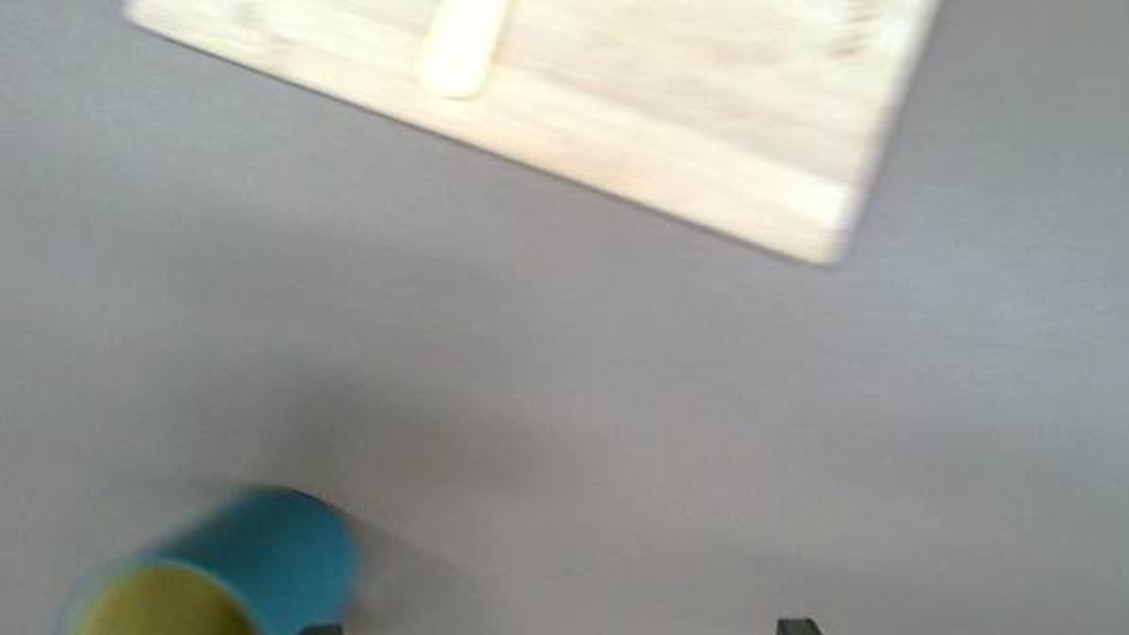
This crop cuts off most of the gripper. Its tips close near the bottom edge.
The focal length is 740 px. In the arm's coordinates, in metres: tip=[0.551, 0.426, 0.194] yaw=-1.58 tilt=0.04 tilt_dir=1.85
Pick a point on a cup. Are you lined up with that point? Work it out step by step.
Cup: at (137, 634)
Going straight down, the gripper lands at: (599, 439)
Gap right in the image ≈ -0.186 m
Gap up in the image ≈ -0.064 m
Image right, in the arm's axes = (cos(yaw), sin(yaw)) = (cos(-1.58), sin(-1.58)) = (-0.009, -1.000)
Image up, in the arm's axes = (-sin(yaw), cos(yaw)) = (1.000, -0.009)
Move = gap right × image right + gap up × image up = -0.186 × (-0.009, -1.000) + (-0.064) × (1.000, -0.009) = (-0.062, 0.187) m
Target = tip + move = (0.551, 0.426) + (-0.062, 0.187) = (0.489, 0.613) m
Length of the move = √((-0.062)² + 0.187²) = 0.197 m
Lined up (within 0.02 m)? 0.197 ≥ 0.02, so no
